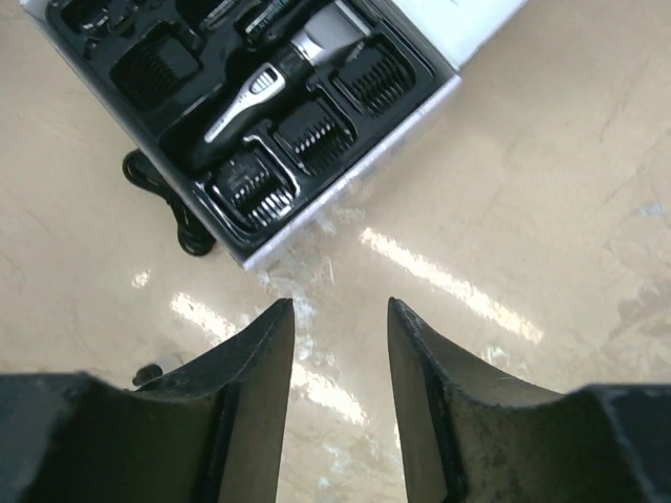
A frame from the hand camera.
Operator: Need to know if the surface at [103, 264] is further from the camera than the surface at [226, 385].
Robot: Yes.
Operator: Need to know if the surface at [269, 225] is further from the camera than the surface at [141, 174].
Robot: No.
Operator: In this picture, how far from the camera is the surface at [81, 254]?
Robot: Approx. 36 centimetres.
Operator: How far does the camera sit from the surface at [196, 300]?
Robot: Approx. 35 centimetres.
